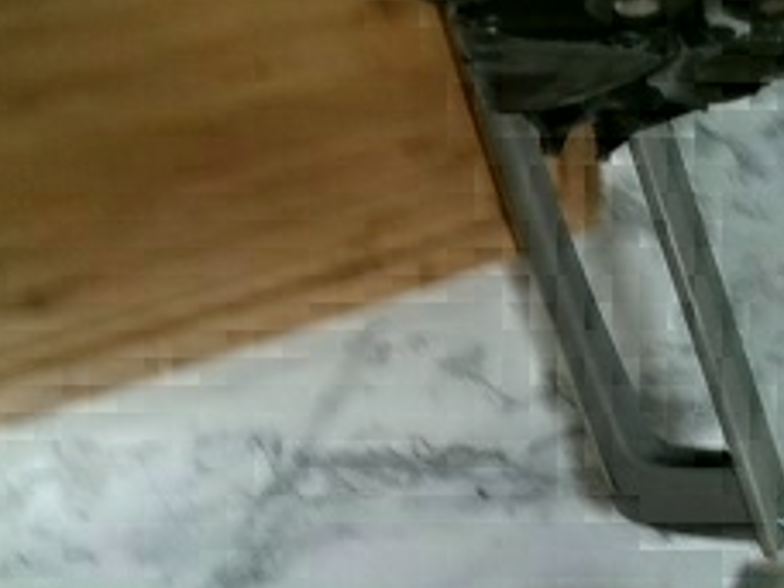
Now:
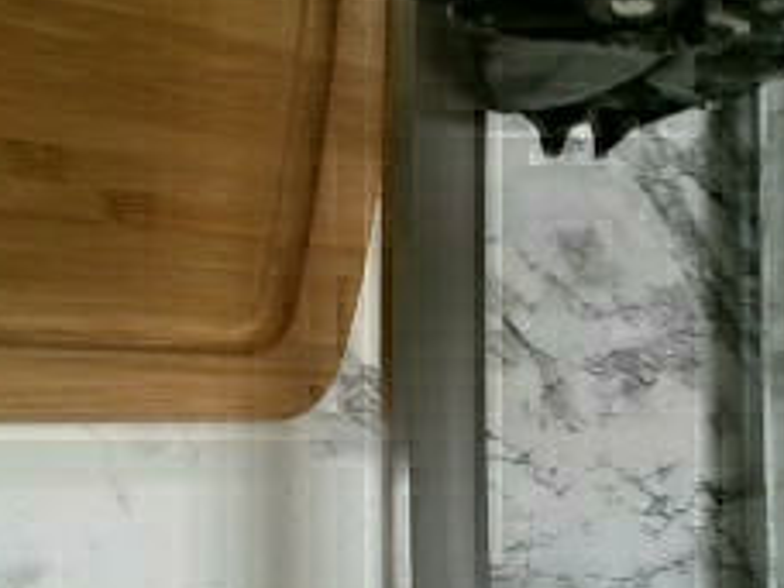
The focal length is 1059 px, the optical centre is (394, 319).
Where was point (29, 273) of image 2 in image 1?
[433, 200]
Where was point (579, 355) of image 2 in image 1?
[747, 127]
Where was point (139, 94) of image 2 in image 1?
[448, 86]
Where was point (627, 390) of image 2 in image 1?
out of view
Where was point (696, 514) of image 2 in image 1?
out of view
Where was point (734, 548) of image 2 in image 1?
out of view
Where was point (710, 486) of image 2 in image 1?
out of view
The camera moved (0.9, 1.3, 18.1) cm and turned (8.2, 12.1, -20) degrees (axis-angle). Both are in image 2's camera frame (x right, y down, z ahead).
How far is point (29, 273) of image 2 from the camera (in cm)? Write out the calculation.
In image 1: (433, 200)
Lens distortion: small
Without the rotation = (433, 200) rotated by (-8.2, -12.1, 20) degrees = (225, 331)
Shift in x = 225 - 29 = 196 px
Pixels from centre = 225 - 394 = -169 px
Depth = (focal length × move right - pixels from centre × move ahead) / shift = (1059 × 0.9 - (-169) × 18.1) / 196 = (953.1 - (-3058.9)) / 196 = 4012 / 196 = 20.5 cm
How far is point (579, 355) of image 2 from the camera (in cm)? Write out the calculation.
In image 1: (747, 127)
Lens distortion: small
Without the rotation = (747, 127) rotated by (-8.2, -12.1, 20) degrees = (529, 370)
Shift in x = 529 - 579 = -50 px
Pixels from centre = 529 - 394 = 135 px
Depth = (focal length × move right - pixels from centre × move ahead) / shift = (1059 × 0.9 - 135 × 18.1) / (-50) = (953.1 - 2443.5) / (-50) = -1490.4 / (-50) = 29.8 cm
